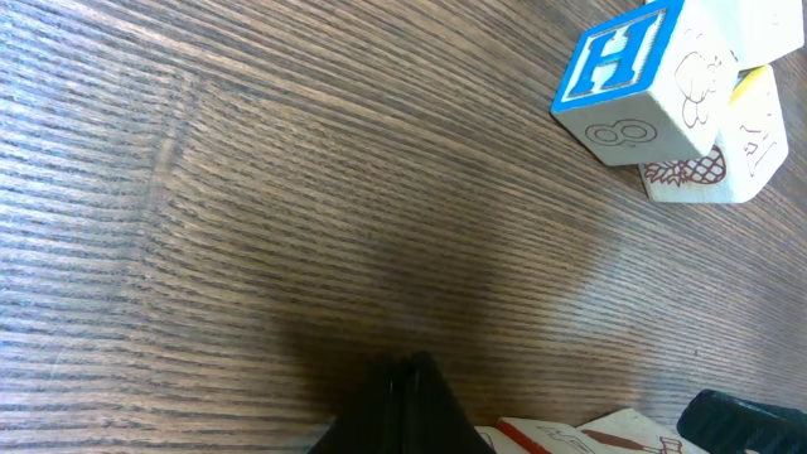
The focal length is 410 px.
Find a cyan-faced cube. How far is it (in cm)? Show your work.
Position in the image: (639, 105)
Edges: (575, 51), (723, 112)
Size in pixels = sqrt((723 - 575)^2 + (112 - 51)^2) = 160 px
Actual size: about 4.2 cm
Depth = focal length * actual size / size in pixels = 410 * 4.2 / 160 = 10.8 cm
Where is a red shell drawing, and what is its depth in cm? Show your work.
Position in the image: (701, 170)
Edges: (650, 182), (724, 161)
Size in pixels = sqrt((724 - 650)^2 + (182 - 161)^2) = 77 px
Actual size: about 2.3 cm
Depth = focal length * actual size / size in pixels = 410 * 2.3 / 77 = 12.2 cm
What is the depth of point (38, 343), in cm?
6.8
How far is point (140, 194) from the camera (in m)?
0.07
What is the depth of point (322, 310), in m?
0.09
